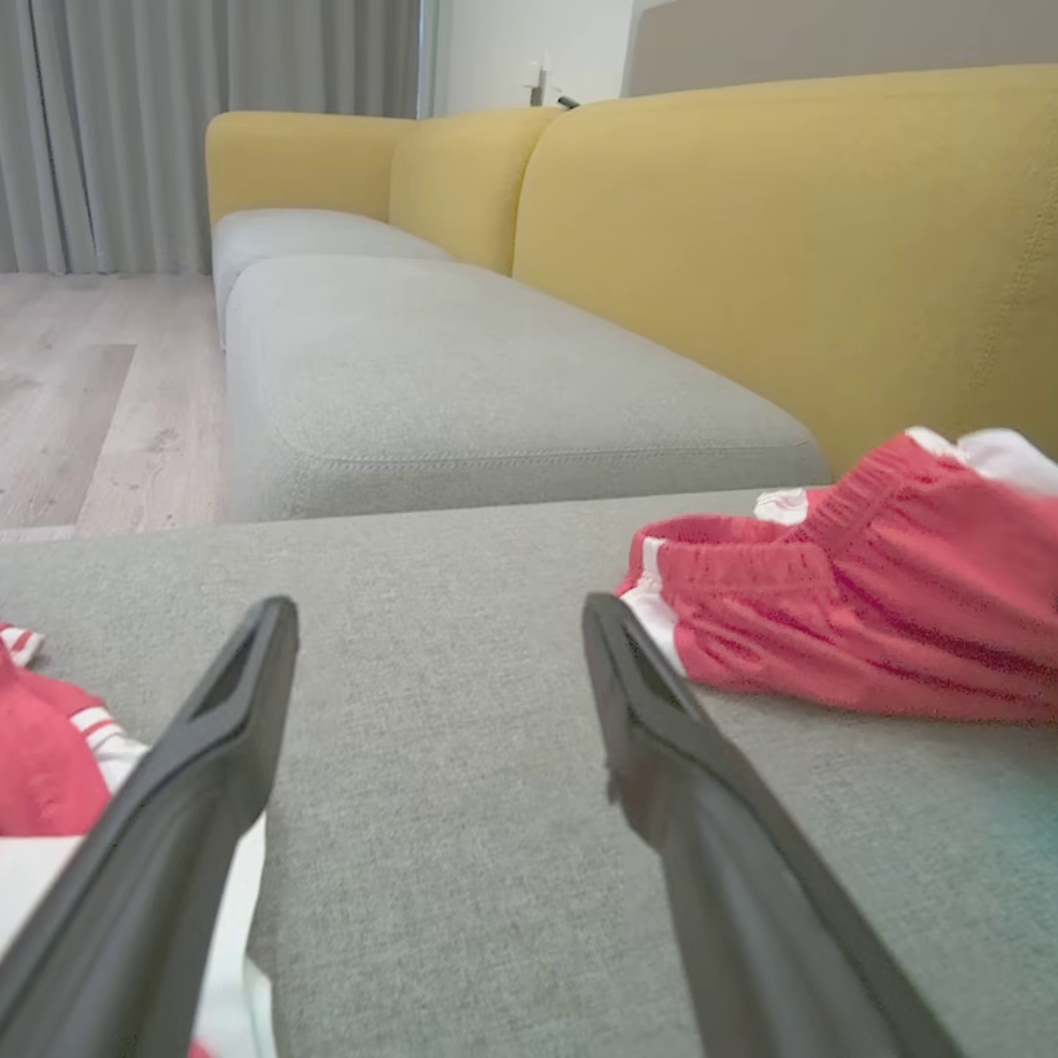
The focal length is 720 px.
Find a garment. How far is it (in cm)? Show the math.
Location: (889, 588)
Edge pixels: (911, 715), (926, 429)
Span in the image = √((926 - 911)² + (715 - 429)²) = 286 px
Actual span ≈ 10.1 cm
Distance = focal length × actual span / span in the image = 720 × 10.1 / 286 = 25.4 cm
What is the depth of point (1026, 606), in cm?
22.1
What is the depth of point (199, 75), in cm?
292.7
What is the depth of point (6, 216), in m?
2.95
